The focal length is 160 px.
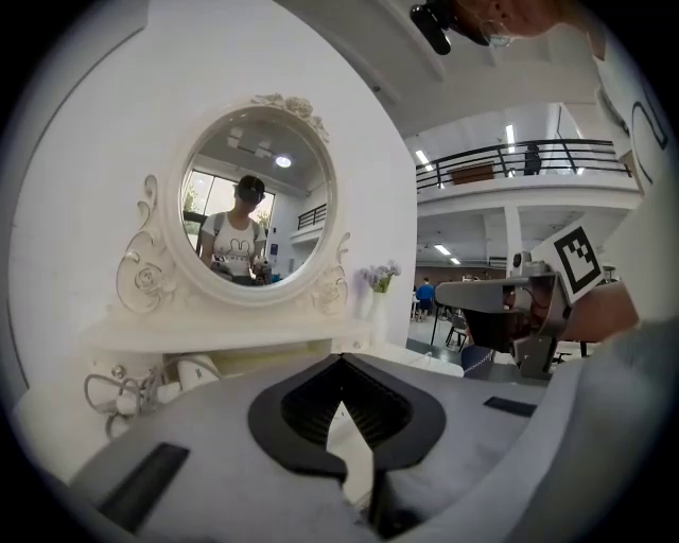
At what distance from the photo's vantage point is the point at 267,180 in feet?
1.43

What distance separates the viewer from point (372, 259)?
750 millimetres

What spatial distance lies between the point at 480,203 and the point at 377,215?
288.3cm

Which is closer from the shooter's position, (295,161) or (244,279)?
(244,279)

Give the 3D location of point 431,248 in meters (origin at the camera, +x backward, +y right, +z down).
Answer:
(-4.745, 2.866, -0.704)

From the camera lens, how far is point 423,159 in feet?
13.77

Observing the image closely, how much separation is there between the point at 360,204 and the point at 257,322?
0.60 metres

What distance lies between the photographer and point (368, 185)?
71.6 cm

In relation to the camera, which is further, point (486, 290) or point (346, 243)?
point (346, 243)

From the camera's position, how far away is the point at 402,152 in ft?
3.46

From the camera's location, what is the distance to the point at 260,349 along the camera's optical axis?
1.273ft

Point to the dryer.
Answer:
(197,371)

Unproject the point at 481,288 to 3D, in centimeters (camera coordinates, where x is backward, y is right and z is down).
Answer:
(-12.9, 13.7, 1.8)

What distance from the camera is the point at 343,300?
1.945 feet

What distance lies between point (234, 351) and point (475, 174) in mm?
4042

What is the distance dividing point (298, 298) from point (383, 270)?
332mm

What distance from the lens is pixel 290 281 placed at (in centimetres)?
45.2
